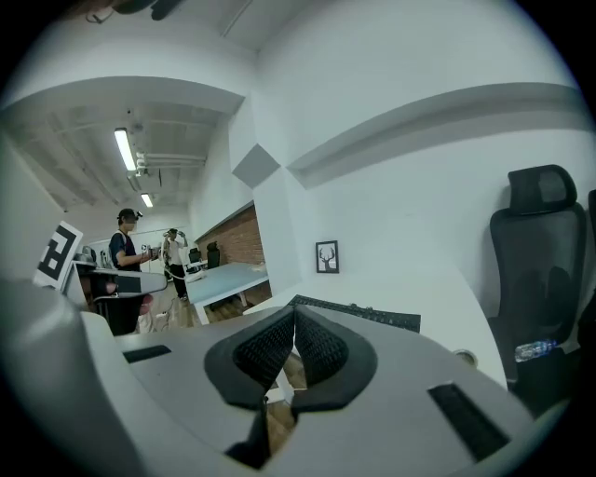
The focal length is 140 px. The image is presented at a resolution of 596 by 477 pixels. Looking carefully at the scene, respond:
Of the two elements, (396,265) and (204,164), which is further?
(204,164)

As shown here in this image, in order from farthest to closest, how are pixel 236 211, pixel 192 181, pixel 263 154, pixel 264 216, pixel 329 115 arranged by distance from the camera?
pixel 192 181, pixel 236 211, pixel 264 216, pixel 263 154, pixel 329 115

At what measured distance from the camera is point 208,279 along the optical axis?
1.27m

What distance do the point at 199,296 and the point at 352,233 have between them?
1.11 meters

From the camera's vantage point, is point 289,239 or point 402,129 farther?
point 289,239

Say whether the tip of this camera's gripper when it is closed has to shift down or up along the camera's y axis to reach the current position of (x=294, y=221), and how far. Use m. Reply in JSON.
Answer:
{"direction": "up", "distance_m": 0.144}

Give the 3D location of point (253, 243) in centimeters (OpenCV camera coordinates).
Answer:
(-51.6, 8.2, 156.9)

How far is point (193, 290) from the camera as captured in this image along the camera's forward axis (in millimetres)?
977

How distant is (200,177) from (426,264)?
12.002ft

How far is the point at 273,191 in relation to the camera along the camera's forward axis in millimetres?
902

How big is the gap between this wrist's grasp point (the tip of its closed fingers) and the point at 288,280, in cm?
86.0

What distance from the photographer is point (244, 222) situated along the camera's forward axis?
5.391 feet

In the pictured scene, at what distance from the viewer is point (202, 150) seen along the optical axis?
2.20 m

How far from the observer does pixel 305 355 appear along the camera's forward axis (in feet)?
0.29

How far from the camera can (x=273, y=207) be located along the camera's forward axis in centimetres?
92.6

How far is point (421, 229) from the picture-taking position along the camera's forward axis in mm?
524

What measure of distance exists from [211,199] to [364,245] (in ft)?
7.69

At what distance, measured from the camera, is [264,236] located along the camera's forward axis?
105.6 centimetres

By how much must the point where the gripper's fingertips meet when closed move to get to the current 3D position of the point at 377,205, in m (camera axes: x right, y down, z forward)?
(0.406, -0.210, 0.543)

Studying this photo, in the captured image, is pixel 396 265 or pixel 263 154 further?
pixel 263 154

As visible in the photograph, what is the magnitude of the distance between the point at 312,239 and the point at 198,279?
1313mm

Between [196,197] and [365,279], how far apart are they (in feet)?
12.64

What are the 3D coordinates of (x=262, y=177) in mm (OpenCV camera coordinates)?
(-261, -421, 944)

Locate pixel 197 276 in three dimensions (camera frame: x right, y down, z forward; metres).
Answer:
(-1.084, 0.428, 1.297)

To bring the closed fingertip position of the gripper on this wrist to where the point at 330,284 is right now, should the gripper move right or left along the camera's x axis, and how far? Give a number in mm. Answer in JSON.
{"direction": "right", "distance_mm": 168}

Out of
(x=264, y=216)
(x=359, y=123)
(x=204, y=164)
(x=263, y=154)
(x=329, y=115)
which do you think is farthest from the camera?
(x=204, y=164)

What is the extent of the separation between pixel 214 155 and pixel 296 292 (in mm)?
2324
